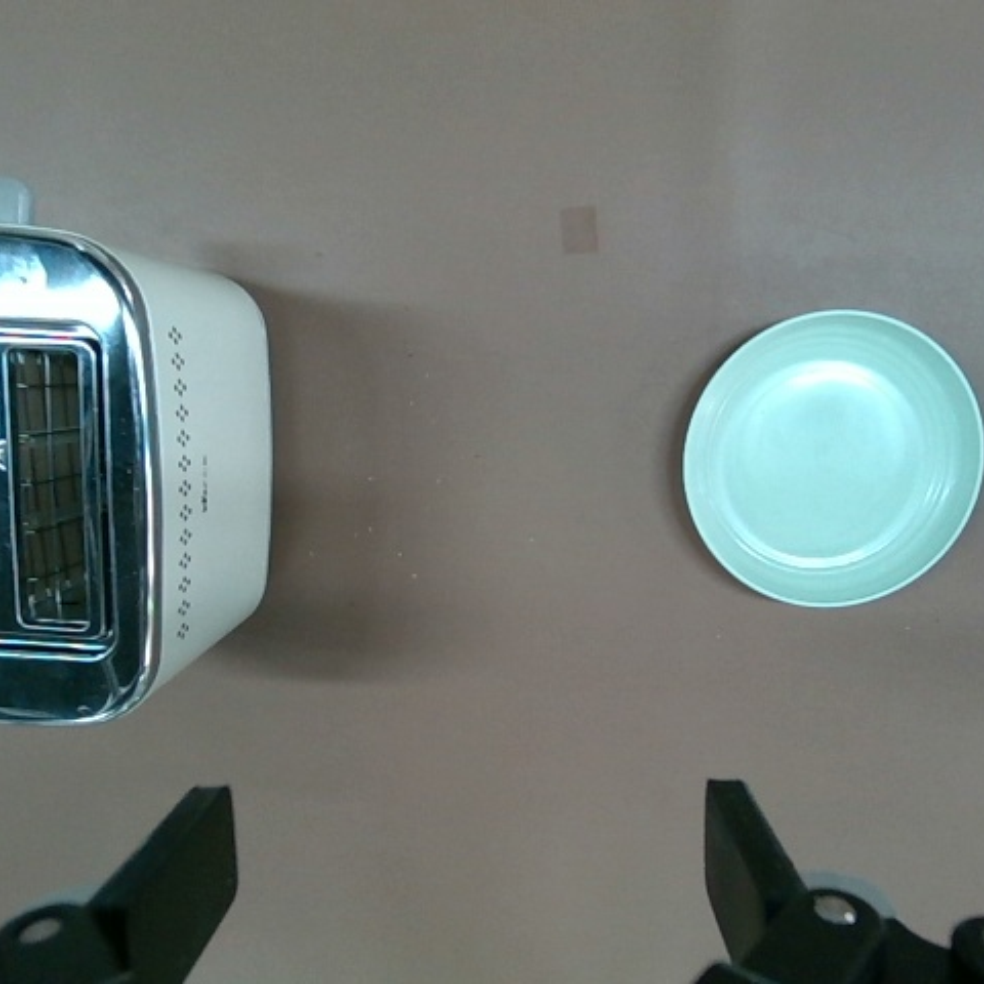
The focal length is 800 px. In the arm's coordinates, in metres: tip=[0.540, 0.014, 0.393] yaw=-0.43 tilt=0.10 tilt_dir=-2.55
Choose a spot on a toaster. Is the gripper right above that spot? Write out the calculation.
Toaster: pixel (58, 472)
Going straight down, the gripper lands at: (539, 491)
Error right in the picture ≈ -0.249 m
Error up in the picture ≈ 0.037 m
Picture right, in the arm's axes = (cos(yaw), sin(yaw)) = (cos(-0.43), sin(-0.43)) = (0.909, -0.417)
Picture up, in the arm's axes = (-sin(yaw), cos(yaw)) = (0.417, 0.909)
Move = error right × picture right + error up × picture up = -0.249 × (0.909, -0.417) + 0.037 × (0.417, 0.909) = (-0.211, 0.137) m
New position = tip + move = (0.540, 0.014) + (-0.211, 0.137) = (0.329, 0.151) m
Length of the move = √((-0.211)² + 0.137²) = 0.252 m
Lined up (within 0.02 m)? 0.252 ≥ 0.02, so no
